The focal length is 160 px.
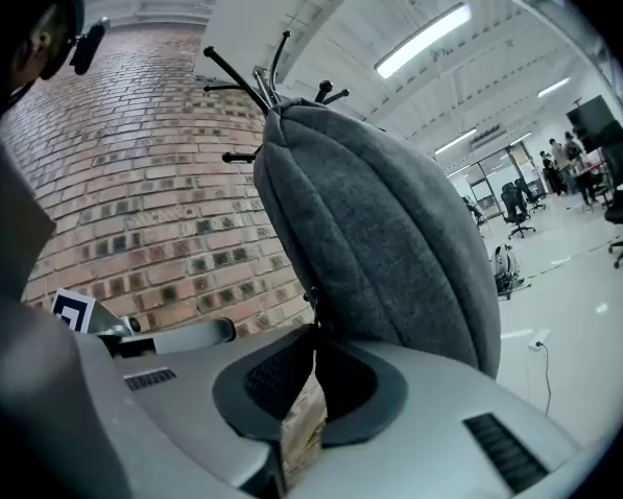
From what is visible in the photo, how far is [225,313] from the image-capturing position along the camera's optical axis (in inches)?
16.67

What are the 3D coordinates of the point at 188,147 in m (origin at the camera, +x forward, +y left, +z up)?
(0.473, 0.500, 0.408)

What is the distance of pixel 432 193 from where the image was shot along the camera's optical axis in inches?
3.10

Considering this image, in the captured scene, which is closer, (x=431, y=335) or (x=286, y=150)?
(x=431, y=335)

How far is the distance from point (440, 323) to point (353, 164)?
0.332 ft

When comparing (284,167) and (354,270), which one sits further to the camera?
(284,167)

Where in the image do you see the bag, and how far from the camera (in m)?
[382, 246], 0.075 m

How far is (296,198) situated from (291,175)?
19 mm

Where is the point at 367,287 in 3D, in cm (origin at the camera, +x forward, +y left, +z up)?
(7.5, -2.8, -1.9)

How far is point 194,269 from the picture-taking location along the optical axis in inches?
16.08

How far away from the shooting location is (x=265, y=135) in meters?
0.12

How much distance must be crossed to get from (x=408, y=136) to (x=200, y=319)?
3.73 meters

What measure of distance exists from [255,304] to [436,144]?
14.559ft

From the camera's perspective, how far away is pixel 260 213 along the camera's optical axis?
1.920 feet

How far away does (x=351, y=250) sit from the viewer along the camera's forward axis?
79mm

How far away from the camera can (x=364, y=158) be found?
83mm

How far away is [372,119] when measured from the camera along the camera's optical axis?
5.980 feet

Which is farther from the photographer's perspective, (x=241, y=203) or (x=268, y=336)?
(x=241, y=203)
